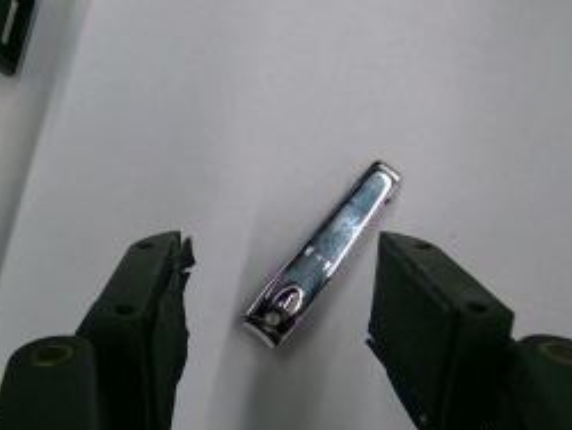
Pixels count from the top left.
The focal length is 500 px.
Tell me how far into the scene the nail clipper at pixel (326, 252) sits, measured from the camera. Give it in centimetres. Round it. Close to 13 centimetres.
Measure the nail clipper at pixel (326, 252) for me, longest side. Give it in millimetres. About 57 millimetres, I think.
